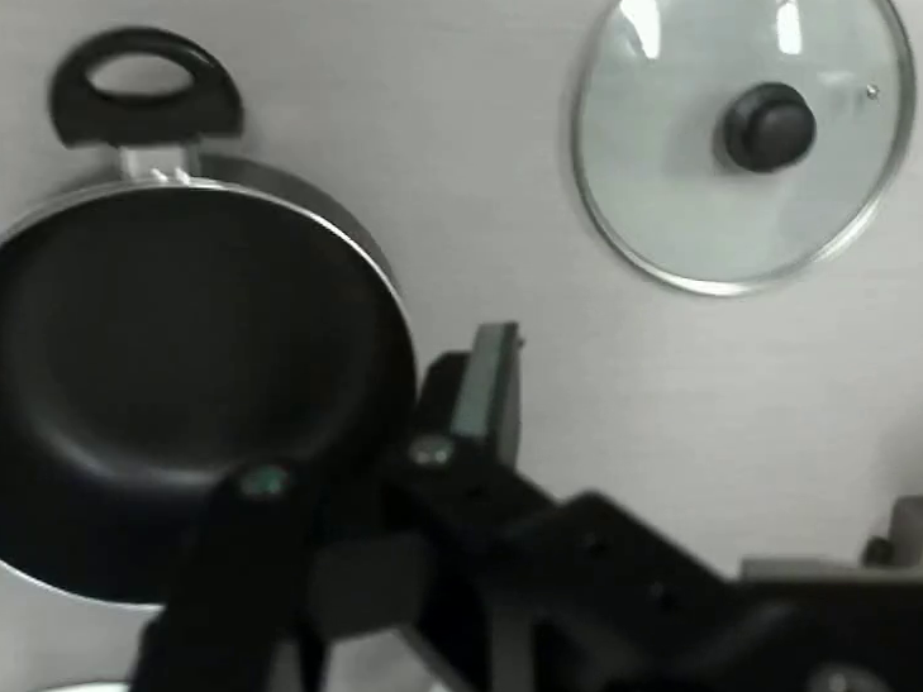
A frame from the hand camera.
[request] Looking at this image, is the round knob narrow enough for a gripper whose fingers open to 5 inches?
A: Yes
B: No
[reply] A
[request] Which horizontal direction does the round knob take toward the wide black cooking pot @ 169,342 in this image, right or left?
A: right
B: left
[reply] B
[request] From the wide black cooking pot @ 169,342, which vertical direction in the image leads to the round knob? Choose up or down.
A: down
B: up
[reply] B
